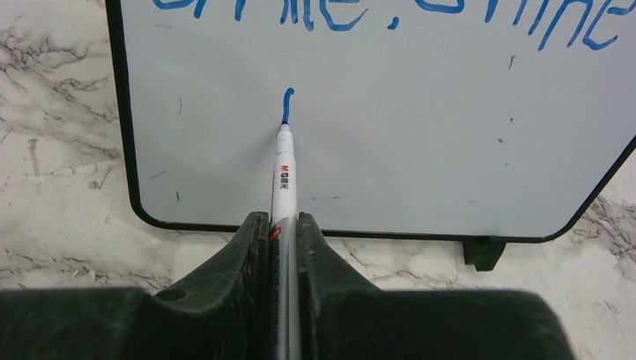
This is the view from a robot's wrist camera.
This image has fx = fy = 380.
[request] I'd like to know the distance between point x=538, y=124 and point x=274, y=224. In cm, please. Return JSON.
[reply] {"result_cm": 17.3}
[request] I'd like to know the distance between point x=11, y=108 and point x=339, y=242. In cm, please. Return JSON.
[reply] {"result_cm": 24.3}
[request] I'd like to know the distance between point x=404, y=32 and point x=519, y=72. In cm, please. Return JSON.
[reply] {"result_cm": 6.8}
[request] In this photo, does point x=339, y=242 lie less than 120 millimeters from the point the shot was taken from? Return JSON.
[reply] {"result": false}
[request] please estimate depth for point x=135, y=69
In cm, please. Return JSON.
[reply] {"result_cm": 16.8}
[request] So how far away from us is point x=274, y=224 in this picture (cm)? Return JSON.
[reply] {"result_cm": 13.1}
